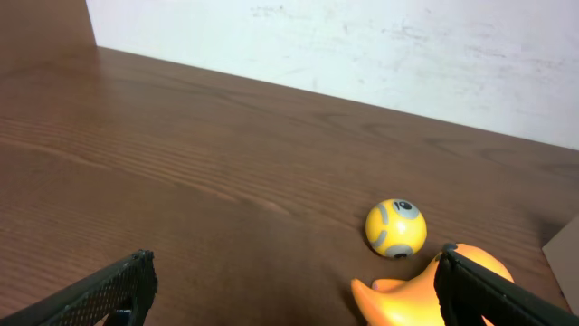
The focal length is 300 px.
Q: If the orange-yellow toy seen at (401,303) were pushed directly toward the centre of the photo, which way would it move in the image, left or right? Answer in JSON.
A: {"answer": "left"}
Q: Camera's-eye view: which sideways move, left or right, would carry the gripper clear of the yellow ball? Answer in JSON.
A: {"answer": "left"}
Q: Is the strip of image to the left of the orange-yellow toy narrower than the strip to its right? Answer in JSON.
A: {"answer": "no"}
